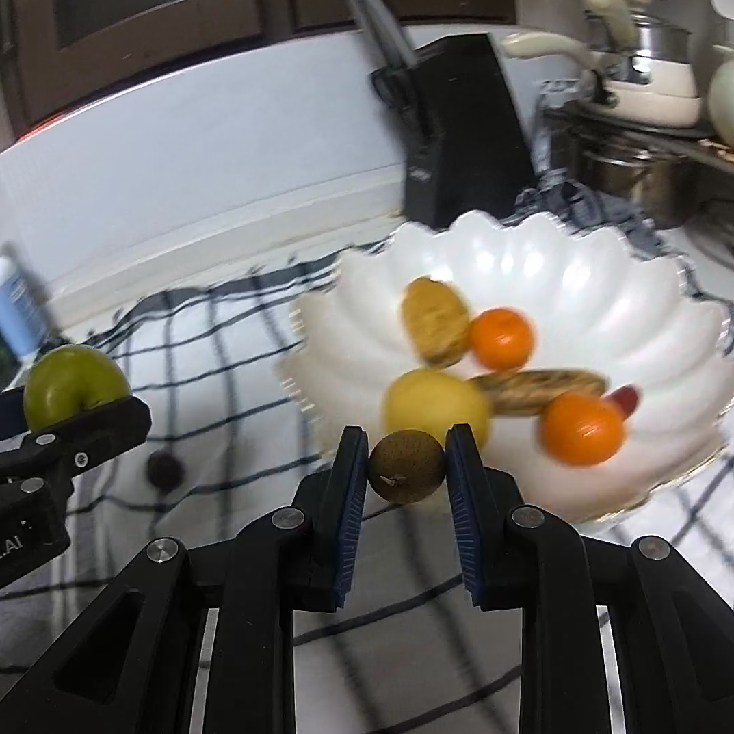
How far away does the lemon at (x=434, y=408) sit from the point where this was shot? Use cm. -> Looks like 20.8 centimeters.
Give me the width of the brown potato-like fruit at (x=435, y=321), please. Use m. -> About 0.048 meters across.
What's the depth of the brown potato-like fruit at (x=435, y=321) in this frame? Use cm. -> The camera is 29.6 centimeters from the brown potato-like fruit at (x=435, y=321).
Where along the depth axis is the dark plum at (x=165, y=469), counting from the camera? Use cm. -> Around 25.3 centimeters.
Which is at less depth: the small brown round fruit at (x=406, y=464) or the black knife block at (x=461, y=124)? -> the small brown round fruit
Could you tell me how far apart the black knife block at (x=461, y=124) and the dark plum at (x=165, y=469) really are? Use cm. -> About 42.5 centimeters.
